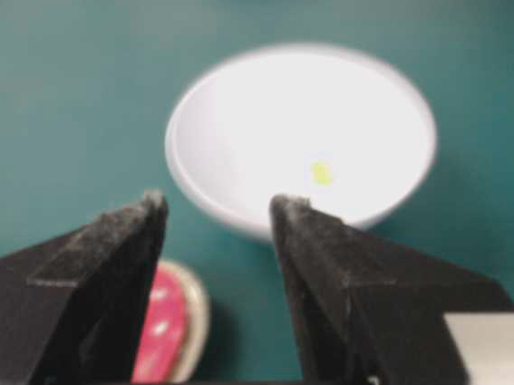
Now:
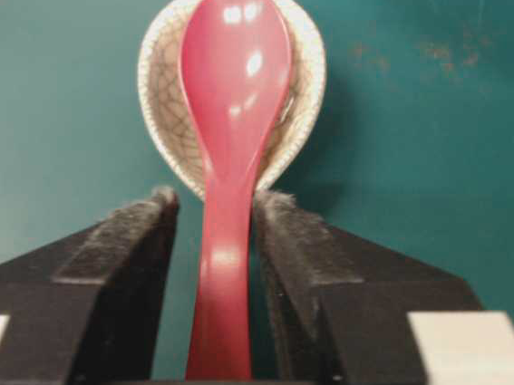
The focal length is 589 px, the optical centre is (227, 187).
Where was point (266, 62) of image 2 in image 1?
[167, 321]
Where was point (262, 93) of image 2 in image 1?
[162, 345]
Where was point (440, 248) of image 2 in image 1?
out of view
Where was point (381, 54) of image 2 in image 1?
[258, 301]
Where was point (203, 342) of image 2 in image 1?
out of view
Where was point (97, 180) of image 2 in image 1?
out of view
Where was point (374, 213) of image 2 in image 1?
out of view
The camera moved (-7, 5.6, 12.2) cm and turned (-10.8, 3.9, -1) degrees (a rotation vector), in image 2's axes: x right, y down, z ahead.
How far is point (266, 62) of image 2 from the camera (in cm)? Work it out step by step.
In image 1: (167, 321)
Lens distortion: small
Without the rotation = (167, 321) rotated by (10.8, -3.9, 1) degrees = (127, 207)
Shift in y = 207 − 62 = 145 px
Pixels from centre = 207 − 187 = 20 px
Depth = (focal length × move down − pixels from centre × move ahead) / shift = (589 × 5.6 − 20 × 12.2) / 145 = (3298.4 − 244) / 145 = 3054.4 / 145 = 21.1 cm
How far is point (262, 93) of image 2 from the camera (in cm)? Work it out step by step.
In image 1: (162, 345)
Lens distortion: small
Without the rotation = (162, 345) rotated by (10.8, -3.9, 1) degrees = (122, 230)
Shift in x = 122 − 262 = -140 px
Pixels from centre = 122 − 227 = -105 px
Depth = (focal length × move right − pixels from centre × move ahead) / shift = (589 × (-7) − (-105) × 12.2) / (-140) = (-4123 − (-1281)) / (-140) = -2842 / (-140) = 20.3 cm
